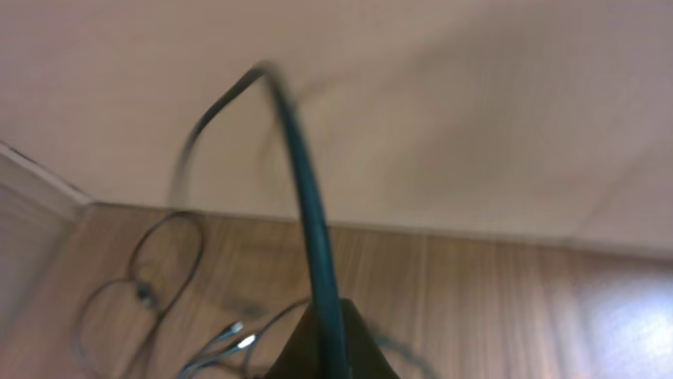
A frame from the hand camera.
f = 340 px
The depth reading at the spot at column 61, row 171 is 44.5 cm.
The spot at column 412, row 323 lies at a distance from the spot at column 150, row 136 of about 31.0 cm.
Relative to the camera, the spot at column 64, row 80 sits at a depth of 27.3 cm.
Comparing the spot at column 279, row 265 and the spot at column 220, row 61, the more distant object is the spot at column 279, row 265.
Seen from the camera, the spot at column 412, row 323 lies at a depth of 33.6 cm.
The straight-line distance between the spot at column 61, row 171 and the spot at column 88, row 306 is 18.0 cm.
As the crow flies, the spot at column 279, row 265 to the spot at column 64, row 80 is 26.7 cm.
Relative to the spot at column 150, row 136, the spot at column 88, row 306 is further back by 10.8 cm.
